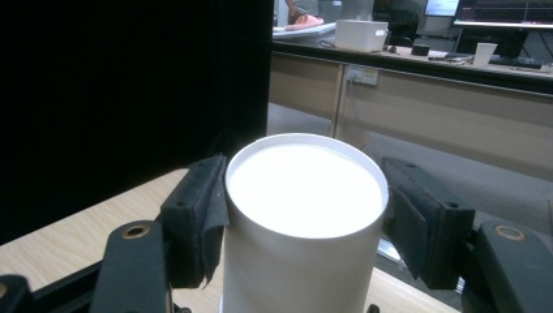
Looking at this photo, what's the depth of the topmost cup located at column 303, row 189? Answer in mm. Answer in a sentence.

The depth of the topmost cup located at column 303, row 189 is 86 millimetres.

I'm wondering how far the surface at column 434, row 167 is from the surface at column 479, row 95. Answer in mm. Answer in a sentence.

The distance of the surface at column 479, row 95 from the surface at column 434, row 167 is about 803 millimetres.

Depth reading at the surface at column 522, row 30? Answer in mm. Answer in a sentence.

As far as I can tell, the surface at column 522, row 30 is 1426 millimetres from the camera.

Of the two, the surface at column 479, row 95 and the surface at column 28, row 243, which one is farther back? Answer in a sentence.

Out of the surface at column 479, row 95 and the surface at column 28, row 243, the one further from the camera is the surface at column 479, row 95.

Estimate the distance between the camera and the surface at column 76, row 189. Answer in mm. Answer in a sentence.

From the lens, the surface at column 76, row 189 is about 902 millimetres away.

Identify whichever of the surface at column 128, row 101 and the surface at column 471, row 108 lies farther from the camera. Answer in a sentence.

Of the surface at column 128, row 101 and the surface at column 471, row 108, the more remote from the camera is the surface at column 471, row 108.

depth of the surface at column 434, row 167
Answer in mm. Answer in a sentence.

As far as I can tell, the surface at column 434, row 167 is 1917 millimetres from the camera.

